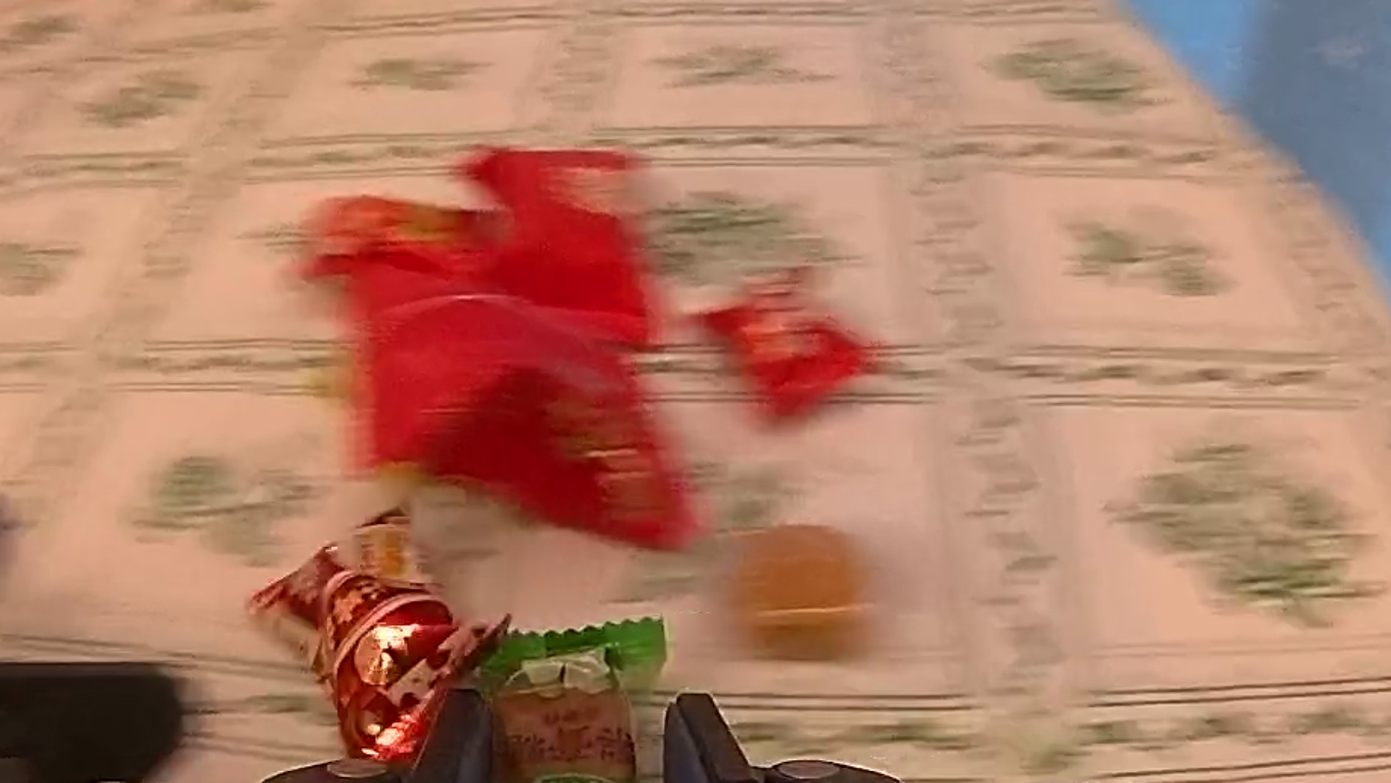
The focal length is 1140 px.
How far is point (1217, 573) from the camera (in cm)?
18.4
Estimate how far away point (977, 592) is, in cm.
18.8
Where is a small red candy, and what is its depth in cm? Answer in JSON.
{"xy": [793, 355], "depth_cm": 21.8}
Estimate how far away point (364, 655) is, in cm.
14.9
